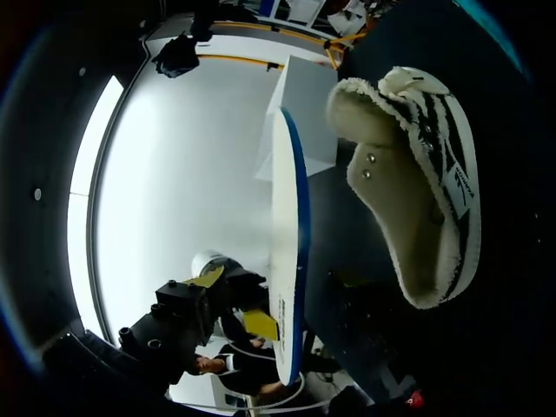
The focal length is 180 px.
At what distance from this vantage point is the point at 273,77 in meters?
1.643

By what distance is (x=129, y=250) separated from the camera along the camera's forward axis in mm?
1241

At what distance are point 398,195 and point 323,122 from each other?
0.953 feet

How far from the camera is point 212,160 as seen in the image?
149.4 centimetres

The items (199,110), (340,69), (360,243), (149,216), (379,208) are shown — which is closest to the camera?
(379,208)

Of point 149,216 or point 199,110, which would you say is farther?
point 199,110

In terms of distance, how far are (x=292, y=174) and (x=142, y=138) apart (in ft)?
6.357

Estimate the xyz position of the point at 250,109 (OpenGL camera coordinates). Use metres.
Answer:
(-0.277, 0.934, -1.579)

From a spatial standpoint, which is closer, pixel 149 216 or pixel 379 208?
pixel 379 208

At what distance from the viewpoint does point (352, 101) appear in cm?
12.3

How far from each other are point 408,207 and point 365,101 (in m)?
0.106

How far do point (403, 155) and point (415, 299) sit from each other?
0.136m

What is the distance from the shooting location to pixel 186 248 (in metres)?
1.404

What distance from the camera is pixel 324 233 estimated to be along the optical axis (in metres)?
0.394

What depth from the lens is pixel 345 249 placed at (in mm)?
305

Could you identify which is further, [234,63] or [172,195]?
[234,63]

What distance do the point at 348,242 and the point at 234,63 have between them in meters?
2.180

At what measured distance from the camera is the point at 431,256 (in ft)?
0.418

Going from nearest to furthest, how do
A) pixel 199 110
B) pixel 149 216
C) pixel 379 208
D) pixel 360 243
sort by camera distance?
pixel 379 208 < pixel 360 243 < pixel 149 216 < pixel 199 110

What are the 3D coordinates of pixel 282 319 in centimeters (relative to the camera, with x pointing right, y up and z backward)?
(0.3, -8.5, -12.0)

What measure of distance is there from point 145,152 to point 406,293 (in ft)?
6.341

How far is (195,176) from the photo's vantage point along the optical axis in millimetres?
1458

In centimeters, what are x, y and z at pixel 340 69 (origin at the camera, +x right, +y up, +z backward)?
(16.4, 37.3, -37.3)
